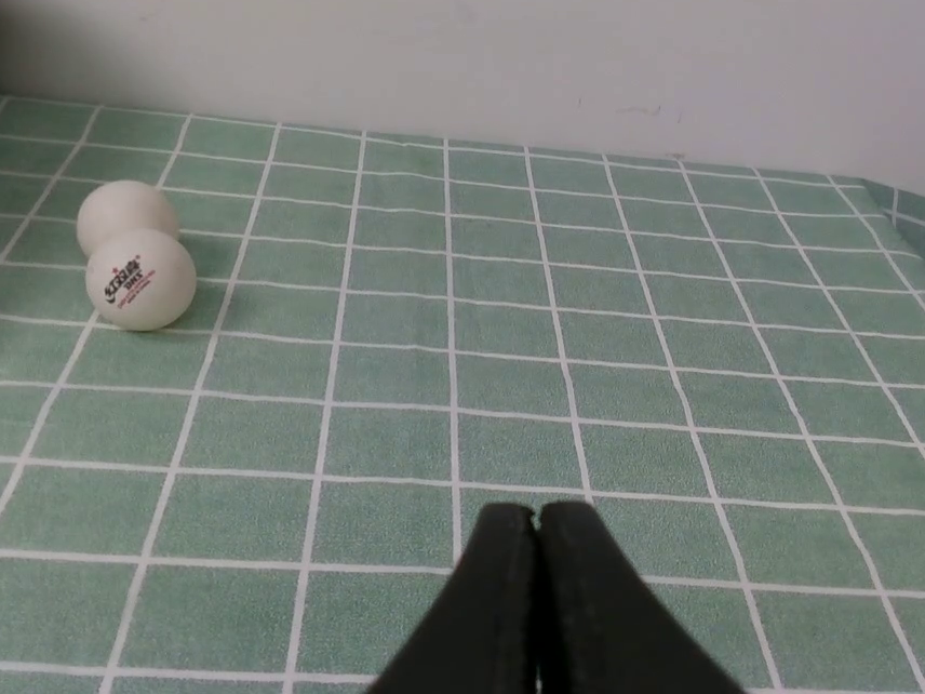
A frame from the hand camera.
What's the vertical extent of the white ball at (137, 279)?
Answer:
35 millimeters.
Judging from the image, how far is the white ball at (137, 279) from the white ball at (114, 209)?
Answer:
54 millimeters.
